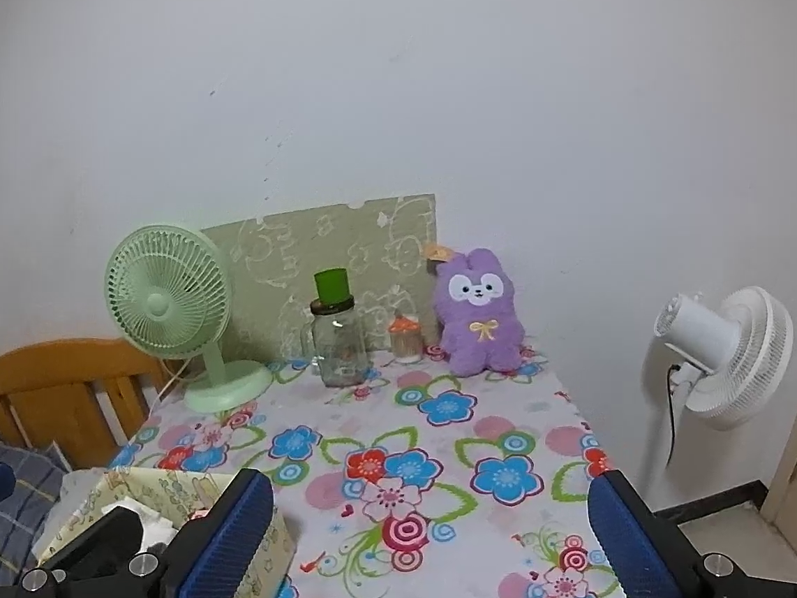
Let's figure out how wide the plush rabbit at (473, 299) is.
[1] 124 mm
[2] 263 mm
1
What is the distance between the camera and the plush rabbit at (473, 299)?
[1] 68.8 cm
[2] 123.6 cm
1
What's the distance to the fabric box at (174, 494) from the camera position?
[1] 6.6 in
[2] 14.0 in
2
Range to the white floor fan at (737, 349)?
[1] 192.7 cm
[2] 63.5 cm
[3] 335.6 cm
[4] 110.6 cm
2
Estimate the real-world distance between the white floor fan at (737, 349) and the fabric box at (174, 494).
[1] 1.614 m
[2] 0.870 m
2
